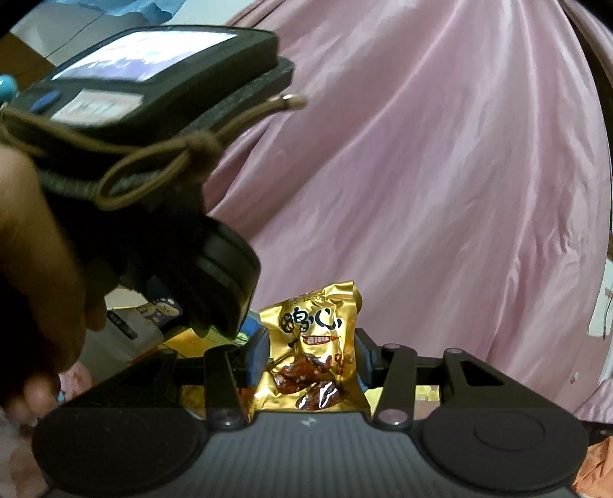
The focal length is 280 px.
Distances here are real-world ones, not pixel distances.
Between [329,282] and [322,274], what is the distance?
20 mm

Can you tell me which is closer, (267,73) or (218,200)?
(267,73)

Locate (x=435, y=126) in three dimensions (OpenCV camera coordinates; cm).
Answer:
(23.7, -26.2, 45.2)

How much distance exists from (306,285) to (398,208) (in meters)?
0.197

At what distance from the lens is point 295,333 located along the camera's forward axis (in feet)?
0.473

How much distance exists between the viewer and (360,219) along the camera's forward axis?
18.71 inches

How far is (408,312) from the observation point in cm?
44.0

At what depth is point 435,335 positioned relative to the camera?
17.45 inches

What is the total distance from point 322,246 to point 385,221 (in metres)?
0.117

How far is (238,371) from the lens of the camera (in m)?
0.090

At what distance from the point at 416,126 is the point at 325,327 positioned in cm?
49.6

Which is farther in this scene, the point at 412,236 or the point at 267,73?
the point at 412,236

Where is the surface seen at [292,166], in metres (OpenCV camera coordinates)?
(-0.031, -0.173, 0.476)

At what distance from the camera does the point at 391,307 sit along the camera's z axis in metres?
0.439

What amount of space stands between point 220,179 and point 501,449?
1.502 feet

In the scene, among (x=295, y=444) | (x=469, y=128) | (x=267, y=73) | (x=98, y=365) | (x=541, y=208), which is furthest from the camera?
(x=541, y=208)

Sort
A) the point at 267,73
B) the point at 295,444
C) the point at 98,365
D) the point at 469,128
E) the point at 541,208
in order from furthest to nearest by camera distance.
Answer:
the point at 541,208 > the point at 469,128 > the point at 98,365 > the point at 267,73 > the point at 295,444

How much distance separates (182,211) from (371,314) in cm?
39.9

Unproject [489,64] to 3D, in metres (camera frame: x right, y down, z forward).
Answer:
(0.412, -0.462, 0.428)

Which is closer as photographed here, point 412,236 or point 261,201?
point 412,236

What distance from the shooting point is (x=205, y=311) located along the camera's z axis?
4.41 inches

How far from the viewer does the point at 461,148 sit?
42.0cm

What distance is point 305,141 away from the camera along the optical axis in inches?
18.25
